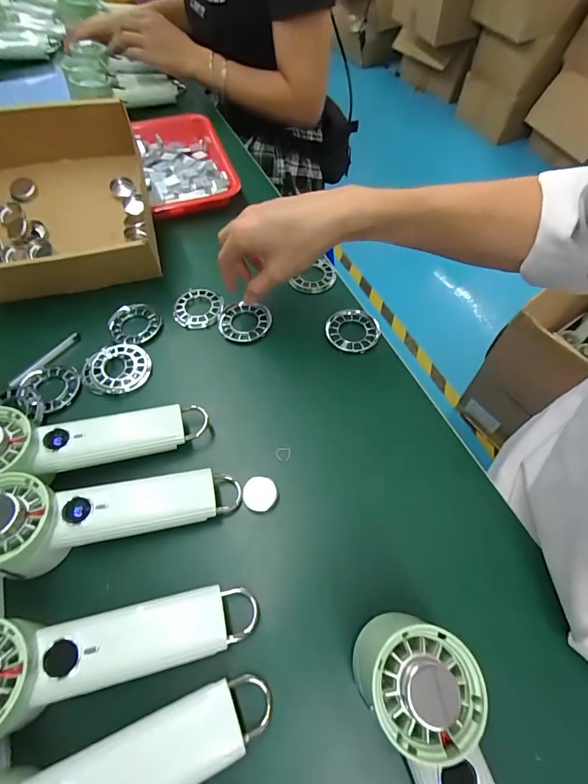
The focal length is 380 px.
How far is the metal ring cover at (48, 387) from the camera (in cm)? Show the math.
Edge pixels: (79, 373), (44, 412)
Physical size ≈ 5.4 cm
Size in the image = √((79 - 44)² + (412 - 373)²) = 52 px
Distance = focal length × physical size / size in the image = 380 × 5.4 / 52 = 39.5 cm
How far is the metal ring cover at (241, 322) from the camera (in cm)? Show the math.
Edge pixels: (217, 322), (272, 322)
Physical size ≈ 6.3 cm
Size in the image = 272 - 217 = 55 px
Distance = focal length × physical size / size in the image = 380 × 6.3 / 55 = 43.5 cm
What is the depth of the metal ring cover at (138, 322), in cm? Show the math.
Edge pixels: (107, 324), (163, 324)
Physical size ≈ 6.3 cm
Size in the image = 163 - 107 = 56 px
Distance = focal length × physical size / size in the image = 380 × 6.3 / 56 = 42.8 cm
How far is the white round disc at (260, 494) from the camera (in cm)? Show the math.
Edge pixels: (260, 476), (260, 513)
Physical size ≈ 3.2 cm
Size in the image = 513 - 476 = 37 px
Distance = focal length × physical size / size in the image = 380 × 3.2 / 37 = 32.9 cm
